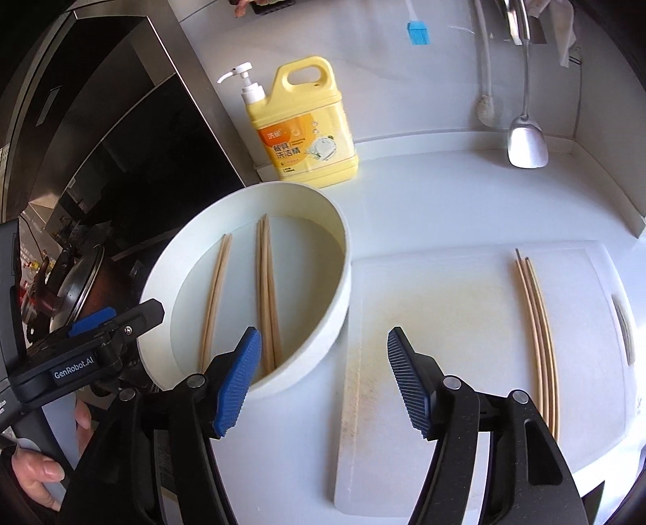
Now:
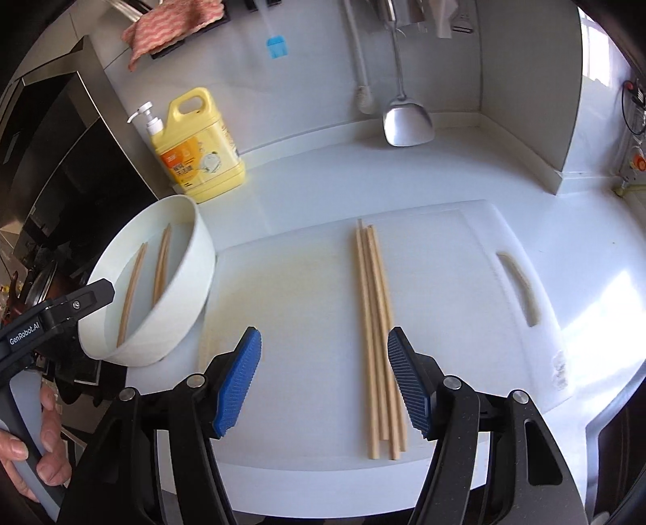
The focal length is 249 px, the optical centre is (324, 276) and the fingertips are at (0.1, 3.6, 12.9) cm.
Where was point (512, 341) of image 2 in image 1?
[619, 378]
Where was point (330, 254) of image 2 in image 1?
[495, 284]
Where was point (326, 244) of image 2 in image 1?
[488, 272]
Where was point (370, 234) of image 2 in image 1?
[530, 268]
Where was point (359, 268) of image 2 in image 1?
[527, 306]
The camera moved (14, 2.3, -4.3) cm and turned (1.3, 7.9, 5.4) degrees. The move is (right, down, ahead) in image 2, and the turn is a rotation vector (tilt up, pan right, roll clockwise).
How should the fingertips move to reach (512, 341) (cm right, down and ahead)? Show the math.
Same point in image 1: (619, 378)
Lens distortion: too large to triangulate
Depth by eye ≈ 17.8 cm
Right of the camera ≈ 17.7 cm
Down from the camera ≈ 6.1 cm
From the fingertips = (right, down, depth) - fingertips = (17.7, 6.1, 17.8) - (0.1, 3.6, 12.9) = (17.6, 2.5, 4.9) cm
Would the fingertips close on that exact spot? no
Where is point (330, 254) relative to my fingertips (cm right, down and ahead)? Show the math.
Same point in image 1: (495, 284)
Lens distortion: too large to triangulate
Depth by eye ≈ 28.1 cm
Right of the camera = (x - centre x) · depth / focal length = (330 - 324) · 28.1 / 249 = 0.7 cm
Down from the camera = (y - centre y) · depth / focal length = (254 - 276) · 28.1 / 249 = -2.5 cm
From the fingertips = (right, down, depth) - fingertips = (0.7, -2.5, 28.1) - (0.1, 3.6, 12.9) = (0.6, -6.1, 15.2) cm
Would the fingertips close on that exact spot? no
